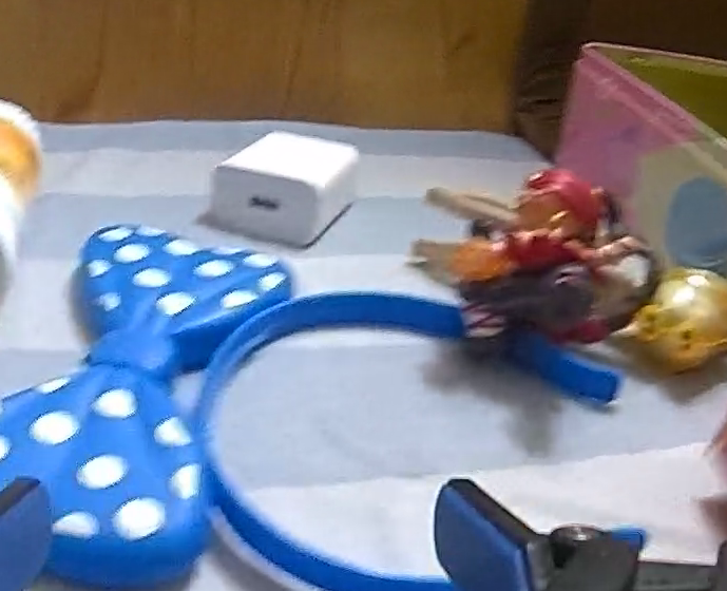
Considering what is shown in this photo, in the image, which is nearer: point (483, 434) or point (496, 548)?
point (496, 548)

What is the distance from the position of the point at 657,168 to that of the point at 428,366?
0.16 meters

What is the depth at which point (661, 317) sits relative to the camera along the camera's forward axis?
0.27 metres

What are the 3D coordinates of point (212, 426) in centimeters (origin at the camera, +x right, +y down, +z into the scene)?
(-4.3, 3.7, 21.9)

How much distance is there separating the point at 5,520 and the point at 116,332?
0.403 feet

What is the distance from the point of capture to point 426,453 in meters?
0.22

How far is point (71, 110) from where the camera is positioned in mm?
430

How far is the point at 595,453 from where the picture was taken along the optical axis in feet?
0.76

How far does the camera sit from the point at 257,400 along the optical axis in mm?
232

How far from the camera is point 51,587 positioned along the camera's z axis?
0.16m

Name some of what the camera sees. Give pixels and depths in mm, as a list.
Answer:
- blue polka-dot headband [88, 432]: 187 mm

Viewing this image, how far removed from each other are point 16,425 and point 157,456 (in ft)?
0.13

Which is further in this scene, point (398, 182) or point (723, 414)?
point (398, 182)

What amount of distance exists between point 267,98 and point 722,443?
13.37 inches

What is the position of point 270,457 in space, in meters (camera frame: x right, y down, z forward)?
(-0.025, 0.044, 0.212)

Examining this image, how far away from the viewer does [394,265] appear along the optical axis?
312 millimetres

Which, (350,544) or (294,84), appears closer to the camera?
(350,544)

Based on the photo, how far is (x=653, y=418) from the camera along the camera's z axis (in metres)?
0.25
